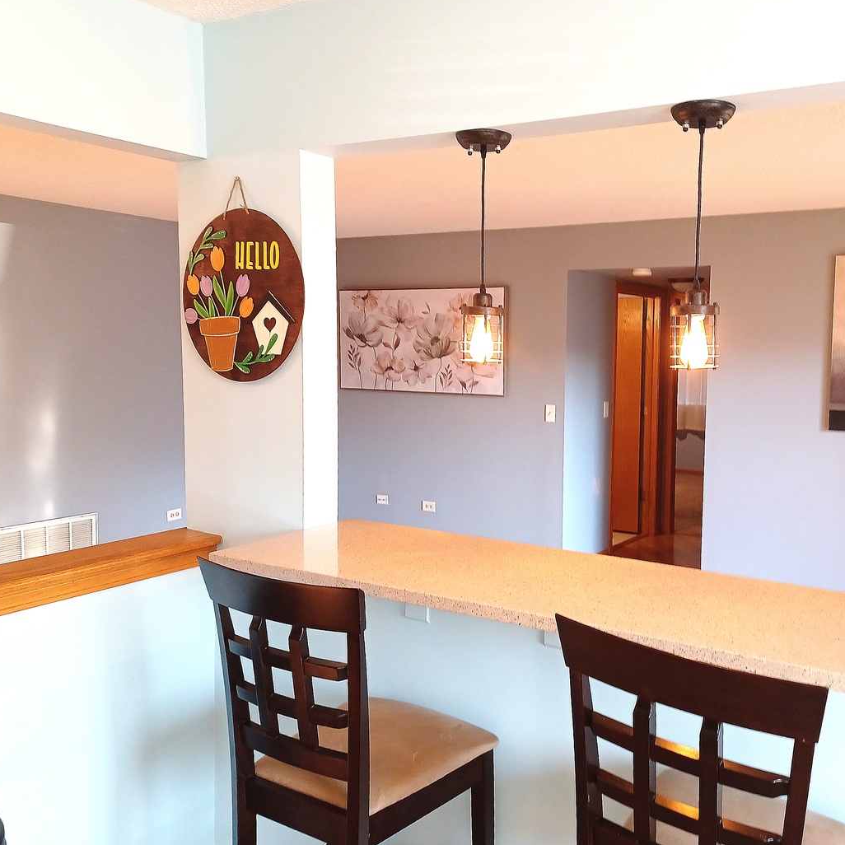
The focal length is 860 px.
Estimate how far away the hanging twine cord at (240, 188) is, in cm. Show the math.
Edge pixels: (239, 176), (245, 211)
True size ≈ 9.5 cm
Size in pixels = √((245 - 239)² + (211 - 176)²) = 36 px
Depth = focal length × true size / size in pixels = 860 × 9.5 / 36 = 226.9 cm
